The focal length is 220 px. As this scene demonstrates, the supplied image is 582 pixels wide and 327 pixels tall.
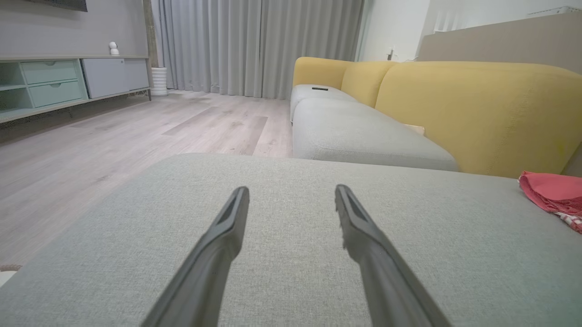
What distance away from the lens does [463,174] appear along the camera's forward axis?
54.0cm

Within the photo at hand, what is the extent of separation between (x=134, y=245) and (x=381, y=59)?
2.823 meters

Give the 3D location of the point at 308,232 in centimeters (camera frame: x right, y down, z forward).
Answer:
(2.3, 7.8, 29.2)

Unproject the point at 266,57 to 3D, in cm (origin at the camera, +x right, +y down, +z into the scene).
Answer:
(-39.3, -184.0, 352.3)

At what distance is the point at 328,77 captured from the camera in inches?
109.73

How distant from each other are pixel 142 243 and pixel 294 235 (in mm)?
182

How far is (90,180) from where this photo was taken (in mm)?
1014

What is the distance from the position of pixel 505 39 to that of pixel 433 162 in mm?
802

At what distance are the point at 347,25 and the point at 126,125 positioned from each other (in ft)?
10.760

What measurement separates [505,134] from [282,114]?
2299 millimetres

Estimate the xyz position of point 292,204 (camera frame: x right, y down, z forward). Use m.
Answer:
(0.002, 0.049, 0.341)

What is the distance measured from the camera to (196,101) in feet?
9.658

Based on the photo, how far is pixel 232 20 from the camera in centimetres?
328.0

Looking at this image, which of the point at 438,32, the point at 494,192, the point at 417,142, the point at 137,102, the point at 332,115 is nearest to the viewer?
the point at 494,192

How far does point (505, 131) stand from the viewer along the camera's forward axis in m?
0.666

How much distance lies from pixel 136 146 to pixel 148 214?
4.563ft

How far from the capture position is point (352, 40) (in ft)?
11.255

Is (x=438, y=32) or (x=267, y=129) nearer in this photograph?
(x=438, y=32)

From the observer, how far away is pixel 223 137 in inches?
68.27

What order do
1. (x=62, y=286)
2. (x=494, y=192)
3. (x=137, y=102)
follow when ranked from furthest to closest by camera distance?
(x=137, y=102)
(x=494, y=192)
(x=62, y=286)

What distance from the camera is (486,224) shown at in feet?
1.091

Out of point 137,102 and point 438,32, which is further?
point 137,102

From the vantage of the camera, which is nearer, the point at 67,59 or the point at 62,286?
the point at 62,286
